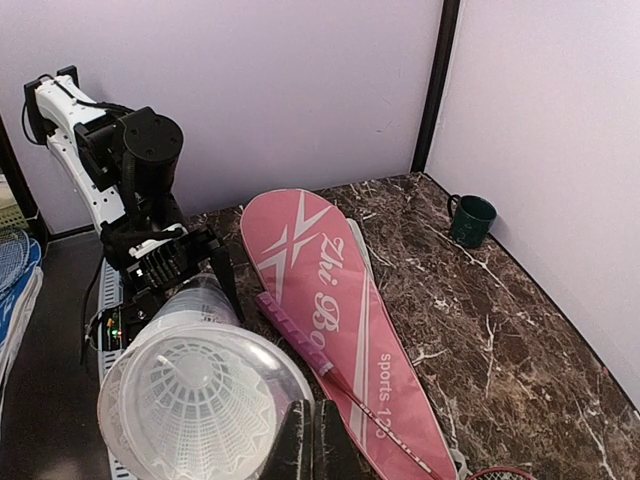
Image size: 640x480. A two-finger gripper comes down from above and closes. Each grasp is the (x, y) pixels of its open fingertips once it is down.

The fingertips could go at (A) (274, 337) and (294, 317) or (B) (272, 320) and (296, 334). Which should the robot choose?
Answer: A

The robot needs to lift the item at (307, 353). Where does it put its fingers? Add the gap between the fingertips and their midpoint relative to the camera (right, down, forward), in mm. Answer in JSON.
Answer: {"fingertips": [[284, 347], [308, 331]], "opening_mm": 46, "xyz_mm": [-22, 150, 507]}

